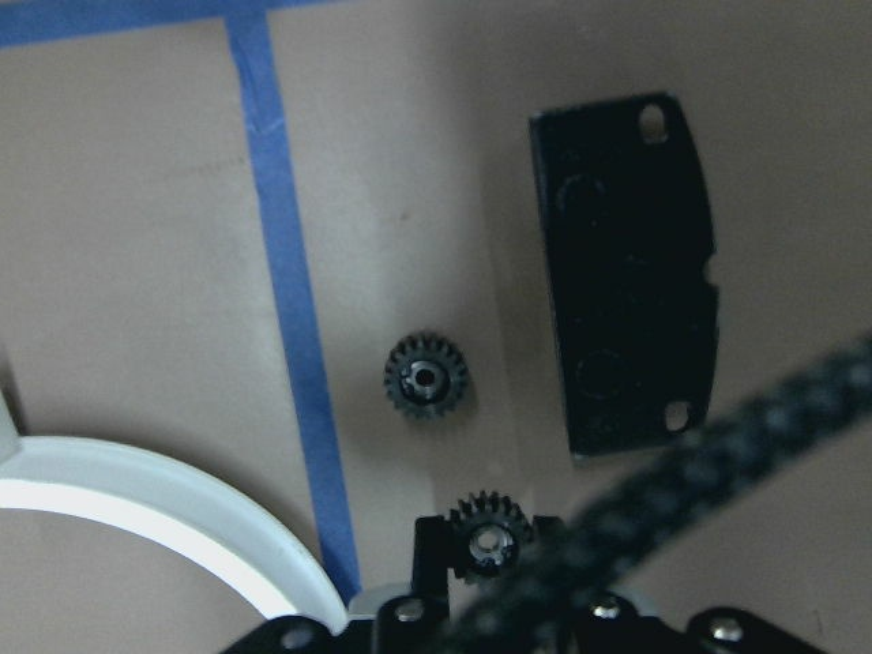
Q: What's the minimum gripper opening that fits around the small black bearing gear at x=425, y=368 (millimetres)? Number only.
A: 22
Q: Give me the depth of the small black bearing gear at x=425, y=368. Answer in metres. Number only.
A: 0.163
